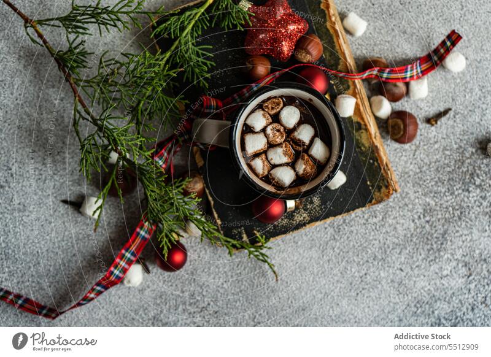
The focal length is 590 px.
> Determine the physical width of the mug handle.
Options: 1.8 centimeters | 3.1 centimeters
1.8 centimeters
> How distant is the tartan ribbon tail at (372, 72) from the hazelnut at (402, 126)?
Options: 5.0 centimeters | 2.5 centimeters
5.0 centimeters
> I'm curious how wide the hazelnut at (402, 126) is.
2.5 centimeters
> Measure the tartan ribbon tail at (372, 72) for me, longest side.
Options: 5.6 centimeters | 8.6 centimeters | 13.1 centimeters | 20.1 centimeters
20.1 centimeters
